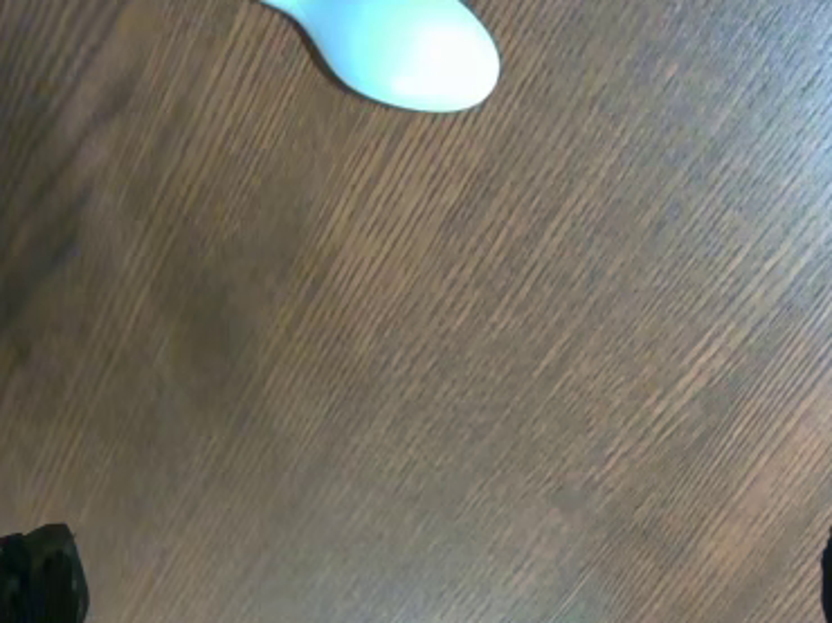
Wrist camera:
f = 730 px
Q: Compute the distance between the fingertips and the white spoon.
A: 13.9 centimeters
